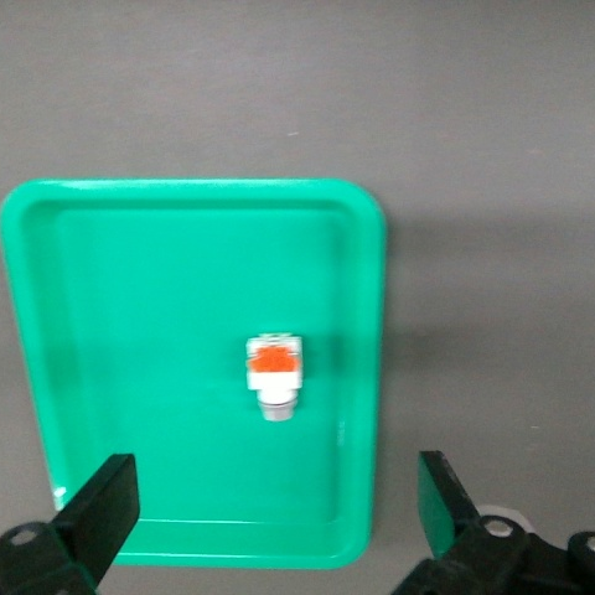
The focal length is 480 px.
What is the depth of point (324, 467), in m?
0.41
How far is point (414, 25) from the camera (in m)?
0.30
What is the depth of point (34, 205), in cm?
32.5
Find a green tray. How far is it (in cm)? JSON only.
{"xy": [145, 282], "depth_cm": 36.4}
